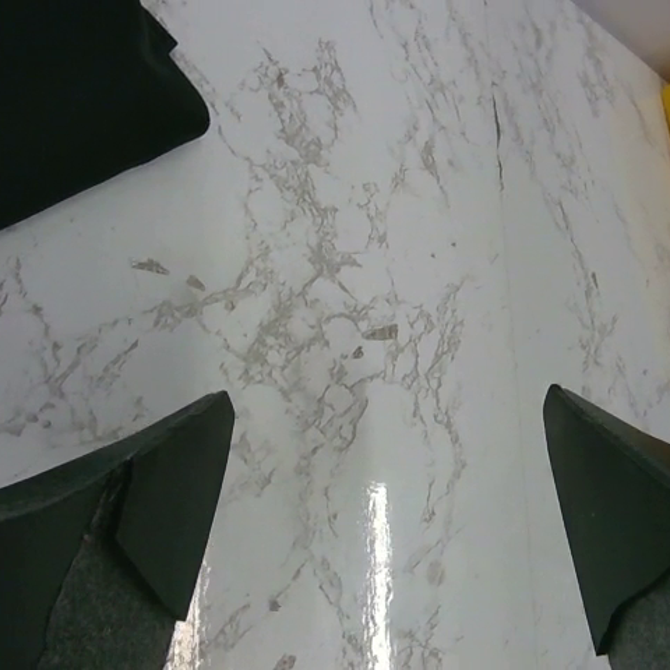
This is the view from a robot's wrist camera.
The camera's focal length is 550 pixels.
what sideways move puts the gripper in line with the black cloth at (63, 94)? Answer in a sentence.
=> The lateral offset of the black cloth at (63, 94) from the gripper fingertips is 127 mm to the left.
how far away is the black cloth at (63, 94) from the camera in this shot
Answer in a sentence.
=> The z-distance from the camera to the black cloth at (63, 94) is 212 mm.
